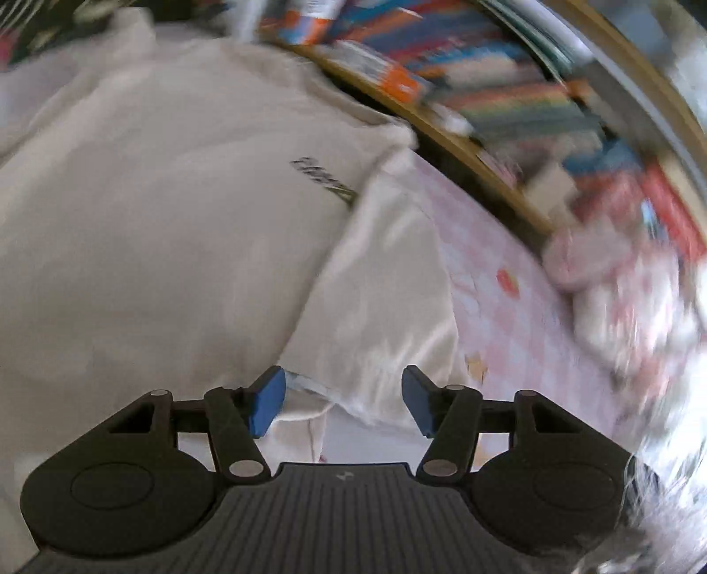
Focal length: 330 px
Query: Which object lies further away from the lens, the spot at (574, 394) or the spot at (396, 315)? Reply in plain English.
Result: I'd go with the spot at (574, 394).
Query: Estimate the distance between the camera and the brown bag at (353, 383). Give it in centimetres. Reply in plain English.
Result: I don't see a brown bag.
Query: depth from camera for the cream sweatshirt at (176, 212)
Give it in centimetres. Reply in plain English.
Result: It's about 22.4 cm away.
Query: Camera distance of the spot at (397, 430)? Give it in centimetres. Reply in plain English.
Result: I'd estimate 20.1 cm.
